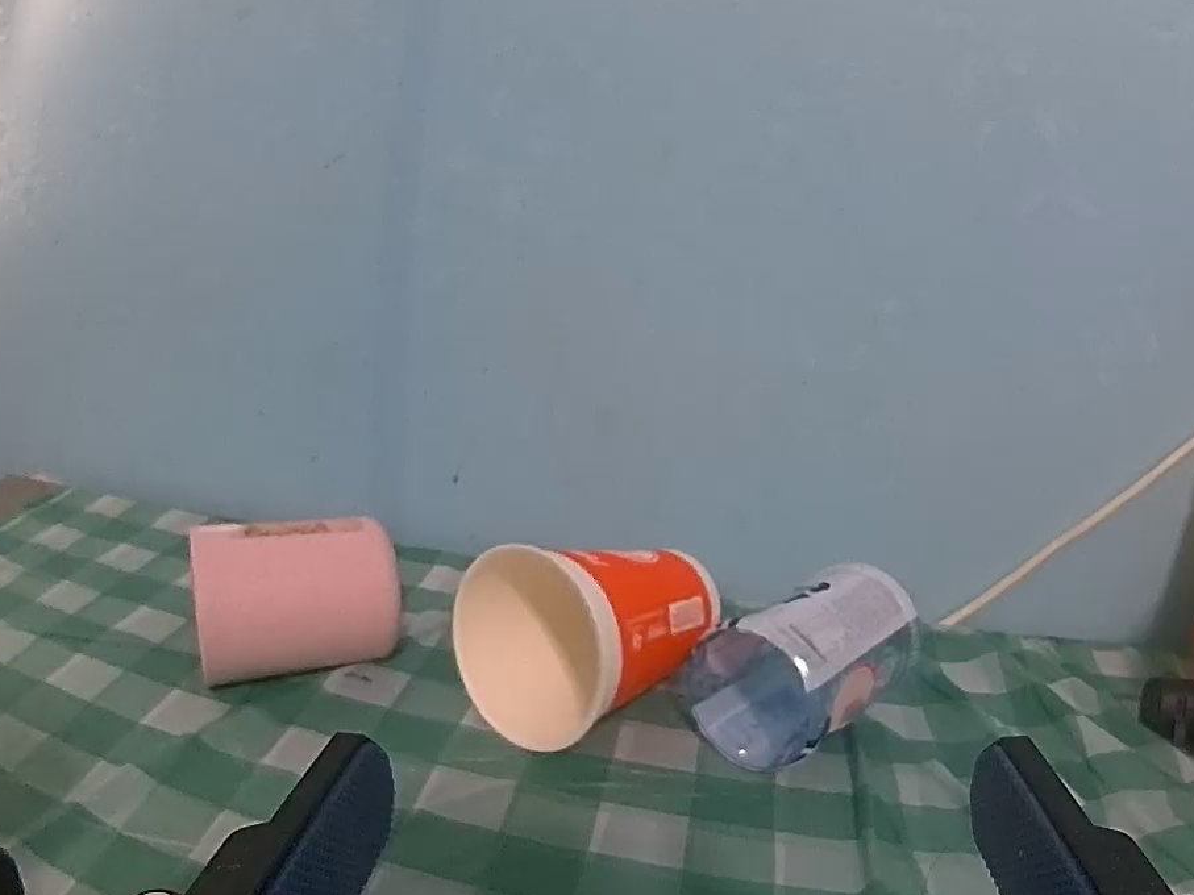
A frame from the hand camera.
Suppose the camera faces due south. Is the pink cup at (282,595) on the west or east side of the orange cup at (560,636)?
East.

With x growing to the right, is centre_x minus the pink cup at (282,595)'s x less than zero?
No.

